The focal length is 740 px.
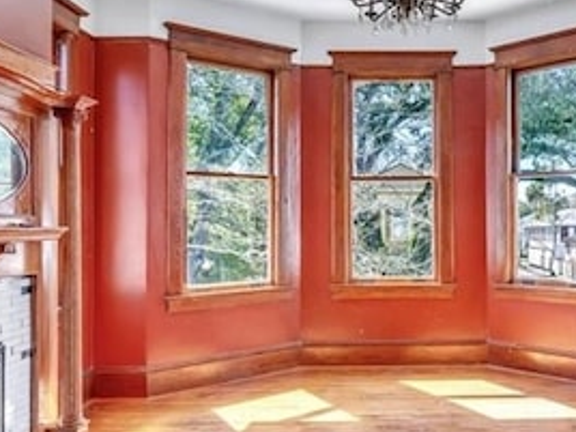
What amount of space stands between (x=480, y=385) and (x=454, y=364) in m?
0.74

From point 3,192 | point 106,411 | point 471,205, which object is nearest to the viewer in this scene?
point 3,192

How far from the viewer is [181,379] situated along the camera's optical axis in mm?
5541

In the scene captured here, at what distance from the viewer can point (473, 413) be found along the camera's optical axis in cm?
454

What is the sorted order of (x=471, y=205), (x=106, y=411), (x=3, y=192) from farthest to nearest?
1. (x=471, y=205)
2. (x=106, y=411)
3. (x=3, y=192)

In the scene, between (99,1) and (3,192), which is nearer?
(3,192)

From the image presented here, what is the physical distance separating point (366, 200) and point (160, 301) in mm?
1871

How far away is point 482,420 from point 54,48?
358 centimetres

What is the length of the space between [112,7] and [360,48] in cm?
192

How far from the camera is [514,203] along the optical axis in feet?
19.0

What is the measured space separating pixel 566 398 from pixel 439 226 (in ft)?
5.98

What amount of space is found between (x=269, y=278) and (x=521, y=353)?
2.13 meters

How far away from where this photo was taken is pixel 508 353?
5.83m

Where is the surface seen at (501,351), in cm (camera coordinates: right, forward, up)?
(177, 588, -112)

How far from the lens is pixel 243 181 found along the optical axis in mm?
5975

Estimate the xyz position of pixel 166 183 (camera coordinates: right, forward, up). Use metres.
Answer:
(-0.83, 5.49, 0.23)

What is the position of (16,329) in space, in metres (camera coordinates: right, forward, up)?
(-1.17, 3.51, -0.50)

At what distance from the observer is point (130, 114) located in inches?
214

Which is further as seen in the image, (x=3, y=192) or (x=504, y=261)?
(x=504, y=261)

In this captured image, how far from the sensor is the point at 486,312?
6007 millimetres

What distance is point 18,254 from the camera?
3.49 meters

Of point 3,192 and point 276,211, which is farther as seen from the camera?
point 276,211

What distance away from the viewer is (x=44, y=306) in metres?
3.65
